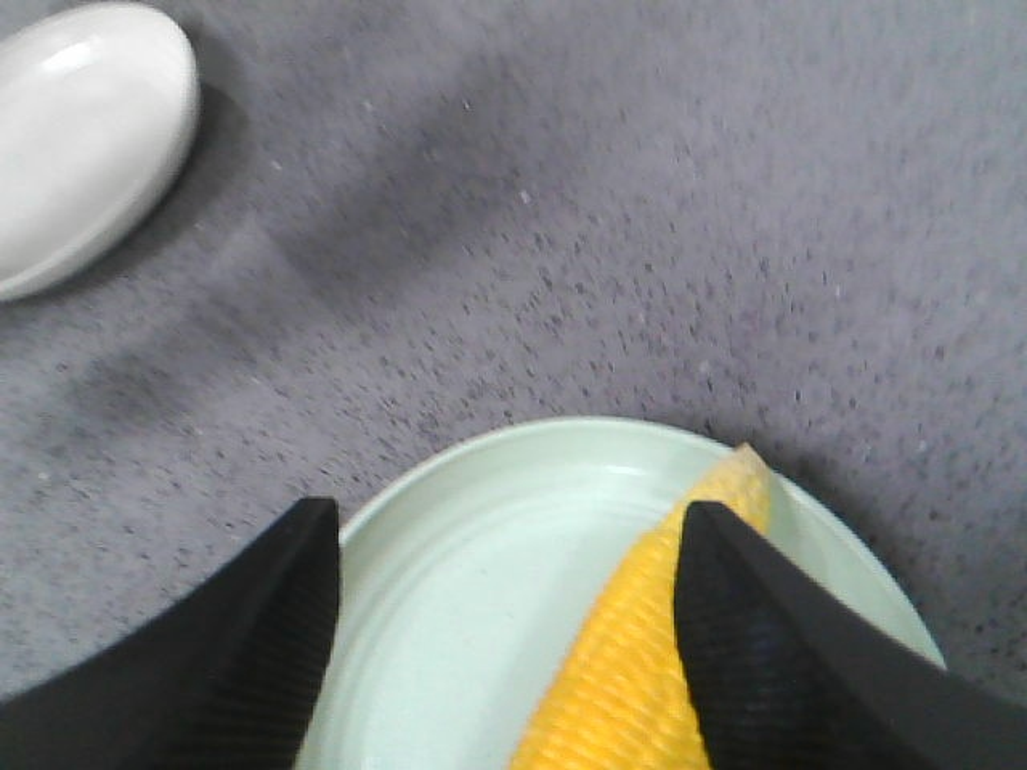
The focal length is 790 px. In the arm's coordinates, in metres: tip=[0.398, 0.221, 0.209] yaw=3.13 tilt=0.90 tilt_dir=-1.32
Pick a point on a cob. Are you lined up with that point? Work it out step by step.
Cob: pixel (615, 709)
Going straight down, the gripper lands at: (624, 651)
Gap right in the picture ≈ -0.003 m
Gap up in the picture ≈ -0.013 m
Picture right, in the arm's axes = (cos(yaw), sin(yaw)) = (cos(3.13), sin(3.13)) = (-1.000, 0.012)
Picture up, in the arm's axes = (-sin(yaw), cos(yaw)) = (-0.012, -1.000)
Move = gap right · picture right + gap up · picture up = -0.003 · (-1.000, 0.012) + (-0.013) · (-0.012, -1.000) = (0.003, 0.013) m
Target = tip + move = (0.398, 0.221) + (0.003, 0.013) = (0.401, 0.234) m
Length of the move = √(0.003² + 0.013²) = 0.013 m
Lined up (within 0.02 m)? 0.013 < 0.02, so yes
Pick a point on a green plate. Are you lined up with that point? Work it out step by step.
Green plate: pixel (478, 560)
Going straight down, the gripper lands at: (624, 651)
Gap right in the picture ≈ -0.051 m
Gap up in the picture ≈ 0.034 m
Picture right, in the arm's axes = (cos(yaw), sin(yaw)) = (cos(3.13), sin(3.13)) = (-1.000, 0.012)
Picture up, in the arm's axes = (-sin(yaw), cos(yaw)) = (-0.012, -1.000)
Move = gap right · picture right + gap up · picture up = -0.051 · (-1.000, 0.012) + 0.034 · (-0.012, -1.000) = (0.051, -0.035) m
Target = tip + move = (0.398, 0.221) + (0.051, -0.035) = (0.449, 0.186) m
Length of the move = √(0.051² + (-0.035)²) = 0.062 m
Lined up (within 0.02 m)? 0.062 ≥ 0.02, so no
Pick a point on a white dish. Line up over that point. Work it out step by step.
White dish: pixel (98, 79)
Going straight down, the gripper lands at: (624, 651)
Gap right in the picture ≈ -0.286 m
Gap up in the picture ≈ 0.322 m
Picture right, in the arm's axes = (cos(yaw), sin(yaw)) = (cos(3.13), sin(3.13)) = (-1.000, 0.012)
Picture up, in the arm's axes = (-sin(yaw), cos(yaw)) = (-0.012, -1.000)
Move = gap right · picture right + gap up · picture up = -0.286 · (-1.000, 0.012) + 0.322 · (-0.012, -1.000) = (0.282, -0.325) m
Target = tip + move = (0.398, 0.221) + (0.282, -0.325) = (0.680, -0.104) m
Length of the move = √(0.282² + (-0.325)²) = 0.430 m
Already lined up (within 0.02 m)? 0.430 ≥ 0.02, so no
